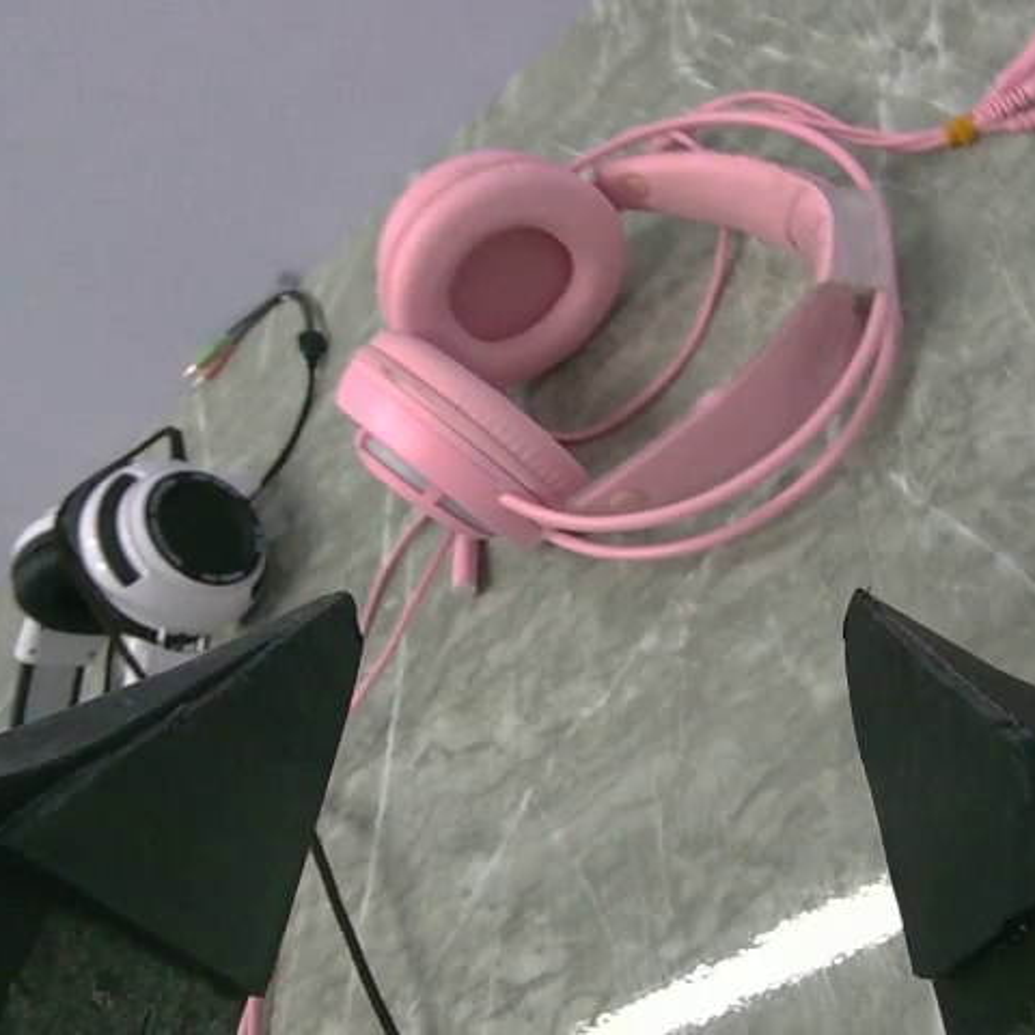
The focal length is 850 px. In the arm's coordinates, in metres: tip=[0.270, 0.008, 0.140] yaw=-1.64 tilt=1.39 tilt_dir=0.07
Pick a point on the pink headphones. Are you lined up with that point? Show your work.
Pink headphones: pixel (503, 249)
Spot straight below the gripper: (888, 750)
Offset right in the picture ≈ -0.108 m
Offset up in the picture ≈ 0.202 m
Picture right, in the arm's axes = (cos(yaw), sin(yaw)) = (cos(-1.64), sin(-1.64)) = (-0.069, -0.998)
Picture up, in the arm's axes = (-sin(yaw), cos(yaw)) = (0.998, -0.069)
Move = offset right × picture right + offset up × picture up = -0.108 × (-0.069, -0.998) + 0.202 × (0.998, -0.069) = (0.209, 0.094) m
Target = tip + move = (0.270, 0.008) + (0.209, 0.094) = (0.479, 0.102) m
Distance to move = √(0.209² + 0.094²) = 0.229 m
Lined up (within 0.02 m)? 0.229 ≥ 0.02, so no
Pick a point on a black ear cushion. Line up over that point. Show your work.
Black ear cushion: pixel (46, 594)
Spot straight below the gripper: (888, 750)
Offset right in the picture ≈ -0.417 m
Offset up in the picture ≈ 0.112 m
Picture right, in the arm's axes = (cos(yaw), sin(yaw)) = (cos(-1.64), sin(-1.64)) = (-0.069, -0.998)
Picture up, in the arm's axes = (-sin(yaw), cos(yaw)) = (0.998, -0.069)
Move = offset right × picture right + offset up × picture up = -0.417 × (-0.069, -0.998) + 0.112 × (0.998, -0.069) = (0.141, 0.408) m
Target = tip + move = (0.270, 0.008) + (0.141, 0.408) = (0.411, 0.416) m
Distance to move = √(0.141² + 0.408²) = 0.432 m
Lined up before the move (within 0.02 m)? 0.432 ≥ 0.02, so no
